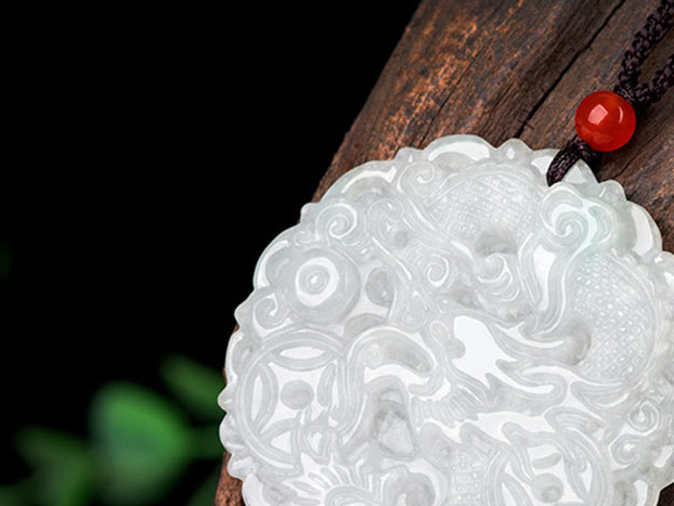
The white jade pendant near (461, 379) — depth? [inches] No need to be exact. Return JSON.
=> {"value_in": 6}
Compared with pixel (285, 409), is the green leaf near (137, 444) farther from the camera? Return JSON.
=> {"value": true}
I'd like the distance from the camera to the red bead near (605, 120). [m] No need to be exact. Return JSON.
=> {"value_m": 0.16}
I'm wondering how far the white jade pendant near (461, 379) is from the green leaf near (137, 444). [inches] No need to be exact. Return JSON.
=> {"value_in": 3}
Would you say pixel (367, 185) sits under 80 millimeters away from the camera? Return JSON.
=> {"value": false}
